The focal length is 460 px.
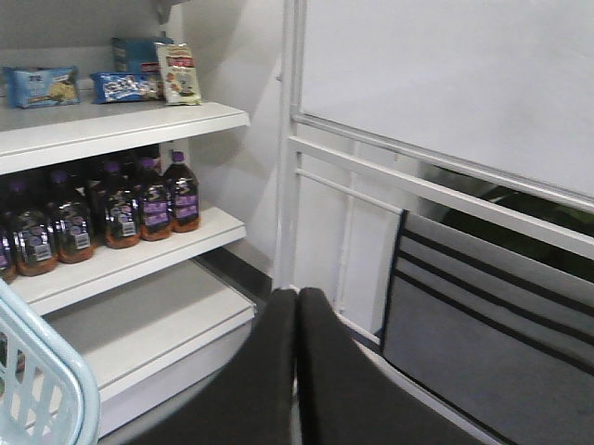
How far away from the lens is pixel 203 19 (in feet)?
4.59

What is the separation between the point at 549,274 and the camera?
1.853ft

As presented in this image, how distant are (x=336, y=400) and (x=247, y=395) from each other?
0.044ft

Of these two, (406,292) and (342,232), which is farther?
(342,232)

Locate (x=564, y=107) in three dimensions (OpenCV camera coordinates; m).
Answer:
(0.299, -0.112, 0.513)

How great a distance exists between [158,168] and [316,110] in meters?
0.51

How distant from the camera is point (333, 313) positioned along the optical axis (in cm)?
10.1

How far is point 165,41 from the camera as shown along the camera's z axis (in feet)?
3.92

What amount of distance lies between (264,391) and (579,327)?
60.5 centimetres

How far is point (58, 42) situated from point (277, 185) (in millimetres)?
682

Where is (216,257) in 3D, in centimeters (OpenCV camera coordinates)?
(-28.5, 18.0, 168.2)

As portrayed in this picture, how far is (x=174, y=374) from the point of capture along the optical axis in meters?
1.19

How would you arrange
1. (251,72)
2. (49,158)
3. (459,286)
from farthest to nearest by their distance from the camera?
(251,72) > (49,158) > (459,286)

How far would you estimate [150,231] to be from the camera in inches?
43.25

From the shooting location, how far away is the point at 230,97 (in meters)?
1.43

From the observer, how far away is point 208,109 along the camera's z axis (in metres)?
1.12

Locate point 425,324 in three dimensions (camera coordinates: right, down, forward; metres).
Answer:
(0.203, 0.182, 0.717)

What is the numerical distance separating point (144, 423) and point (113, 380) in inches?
7.19

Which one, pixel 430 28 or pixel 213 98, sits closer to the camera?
pixel 430 28

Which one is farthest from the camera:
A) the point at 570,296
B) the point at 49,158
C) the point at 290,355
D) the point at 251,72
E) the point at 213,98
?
the point at 213,98

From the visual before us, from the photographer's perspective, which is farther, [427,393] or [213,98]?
[213,98]

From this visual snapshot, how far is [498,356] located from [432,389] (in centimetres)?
15.2

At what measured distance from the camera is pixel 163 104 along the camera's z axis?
44.94 inches
